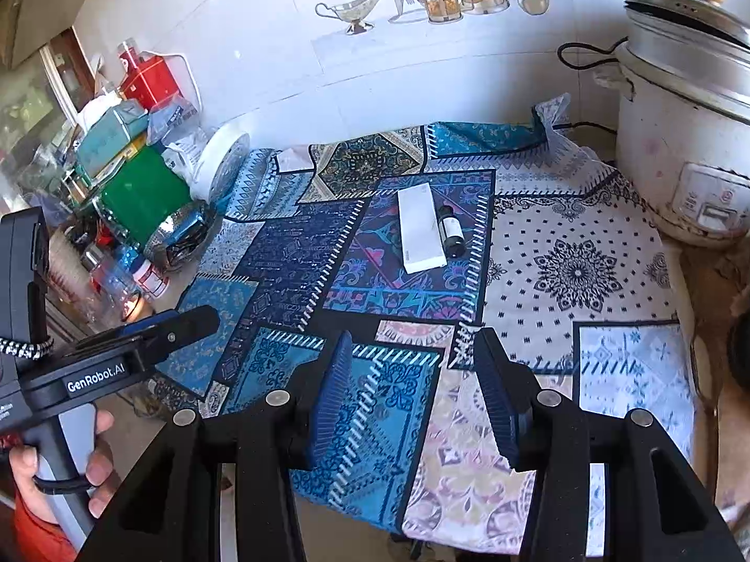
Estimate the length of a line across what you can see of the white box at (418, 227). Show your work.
Actual size ≈ 4.8 cm
Endpoints: (401, 231), (437, 224)
Size in pixels = √((437 − 401)² + (231 − 224)²) = 37 px
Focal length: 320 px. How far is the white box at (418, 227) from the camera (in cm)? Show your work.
Distance from the camera = focal length × actual size / size in pixels = 320 × 4.8 / 37 = 41.5 cm
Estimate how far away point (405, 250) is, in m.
0.401
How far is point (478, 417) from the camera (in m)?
0.260
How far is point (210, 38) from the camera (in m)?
0.460
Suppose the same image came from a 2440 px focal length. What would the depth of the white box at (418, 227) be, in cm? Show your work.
Distance from the camera = focal length × actual size / size in pixels = 2440 × 4.8 / 37 = 316.5 cm
